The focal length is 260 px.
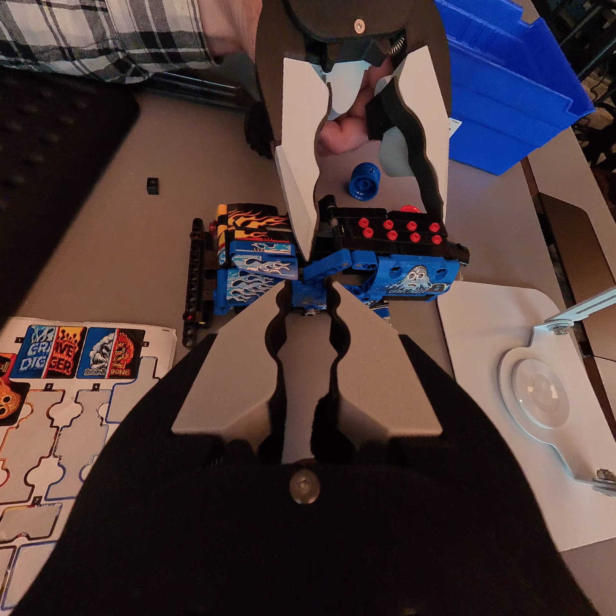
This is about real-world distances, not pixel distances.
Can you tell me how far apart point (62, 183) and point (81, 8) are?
0.386ft

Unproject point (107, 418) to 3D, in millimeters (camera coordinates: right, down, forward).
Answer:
(-120, 66, 154)

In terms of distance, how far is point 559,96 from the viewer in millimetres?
272

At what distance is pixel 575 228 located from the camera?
383 millimetres

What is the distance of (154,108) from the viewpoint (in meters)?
0.25

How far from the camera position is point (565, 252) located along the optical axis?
1.158 ft

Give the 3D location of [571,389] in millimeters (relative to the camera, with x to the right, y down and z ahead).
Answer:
(262, 81, 257)

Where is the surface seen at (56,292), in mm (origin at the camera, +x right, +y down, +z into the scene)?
(-167, -10, 171)

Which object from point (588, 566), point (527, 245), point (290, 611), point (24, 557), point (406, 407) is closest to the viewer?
point (290, 611)

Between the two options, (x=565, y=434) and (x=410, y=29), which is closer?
(x=410, y=29)

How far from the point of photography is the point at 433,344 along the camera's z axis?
23.8 cm

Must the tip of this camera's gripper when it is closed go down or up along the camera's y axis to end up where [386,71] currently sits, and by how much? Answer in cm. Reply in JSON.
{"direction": "up", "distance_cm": 13.4}

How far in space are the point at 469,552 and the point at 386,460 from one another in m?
0.02

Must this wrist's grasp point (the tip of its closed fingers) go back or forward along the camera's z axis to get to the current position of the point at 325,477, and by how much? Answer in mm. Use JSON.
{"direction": "back", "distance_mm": 102}

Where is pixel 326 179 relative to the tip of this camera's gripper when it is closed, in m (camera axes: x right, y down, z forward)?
(0.019, -0.124, 0.127)

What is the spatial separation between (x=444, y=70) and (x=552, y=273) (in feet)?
1.00

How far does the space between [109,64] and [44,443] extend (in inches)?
10.81

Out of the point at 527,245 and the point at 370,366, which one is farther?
the point at 527,245

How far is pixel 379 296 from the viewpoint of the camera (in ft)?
0.54

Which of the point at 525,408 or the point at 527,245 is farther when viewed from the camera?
the point at 527,245

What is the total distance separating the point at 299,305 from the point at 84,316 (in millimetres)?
143

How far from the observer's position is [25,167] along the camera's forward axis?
17.5cm

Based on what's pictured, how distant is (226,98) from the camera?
0.881 feet

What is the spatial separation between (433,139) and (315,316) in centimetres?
14.3

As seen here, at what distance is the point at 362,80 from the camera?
174 millimetres

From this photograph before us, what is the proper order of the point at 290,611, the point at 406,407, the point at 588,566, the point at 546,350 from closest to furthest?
the point at 290,611 → the point at 406,407 → the point at 588,566 → the point at 546,350

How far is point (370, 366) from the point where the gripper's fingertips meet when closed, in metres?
0.08
